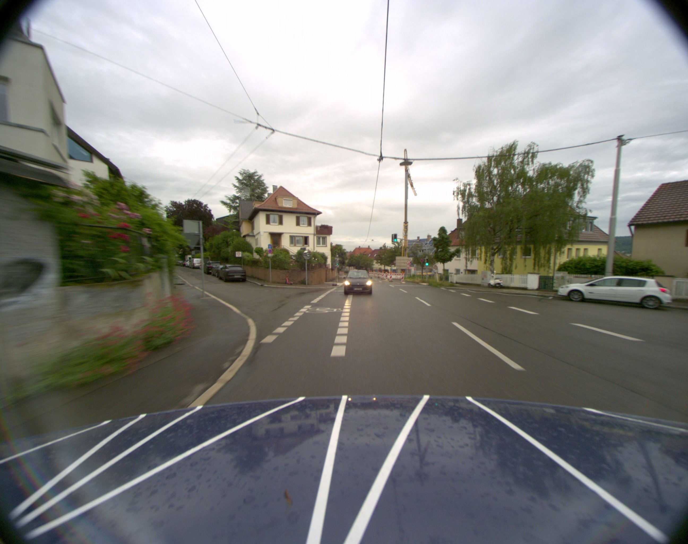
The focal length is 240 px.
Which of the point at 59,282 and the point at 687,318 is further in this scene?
the point at 687,318

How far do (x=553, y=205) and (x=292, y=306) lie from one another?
20369 millimetres

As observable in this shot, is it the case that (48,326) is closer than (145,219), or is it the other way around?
(48,326)

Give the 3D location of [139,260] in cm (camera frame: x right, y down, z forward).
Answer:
(-486, -33, 570)

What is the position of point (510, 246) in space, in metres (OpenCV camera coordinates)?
(15.49, -2.68, 22.68)

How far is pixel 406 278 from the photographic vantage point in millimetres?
38045

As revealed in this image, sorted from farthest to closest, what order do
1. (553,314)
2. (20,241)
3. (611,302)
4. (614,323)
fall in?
(611,302)
(553,314)
(614,323)
(20,241)

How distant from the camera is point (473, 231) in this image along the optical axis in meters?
21.2

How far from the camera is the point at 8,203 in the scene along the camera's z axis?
2952mm

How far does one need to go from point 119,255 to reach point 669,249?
27.4 metres

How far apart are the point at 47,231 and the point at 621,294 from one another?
66.3ft

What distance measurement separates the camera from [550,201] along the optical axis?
1768 centimetres

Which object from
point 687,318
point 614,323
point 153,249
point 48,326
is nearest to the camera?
point 48,326

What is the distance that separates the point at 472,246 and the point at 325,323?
18.1 meters

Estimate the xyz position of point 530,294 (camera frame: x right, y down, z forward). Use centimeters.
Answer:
(1255, 133, 1633)

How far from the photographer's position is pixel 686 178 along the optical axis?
57.1 ft

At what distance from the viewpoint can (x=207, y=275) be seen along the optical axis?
3004 cm

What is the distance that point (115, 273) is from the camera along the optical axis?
4656 mm

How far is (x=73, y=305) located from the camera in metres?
3.67

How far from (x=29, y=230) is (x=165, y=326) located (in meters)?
2.29

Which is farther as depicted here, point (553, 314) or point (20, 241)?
point (553, 314)

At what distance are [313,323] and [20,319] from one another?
212 inches

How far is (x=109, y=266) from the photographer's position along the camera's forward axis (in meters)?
4.24
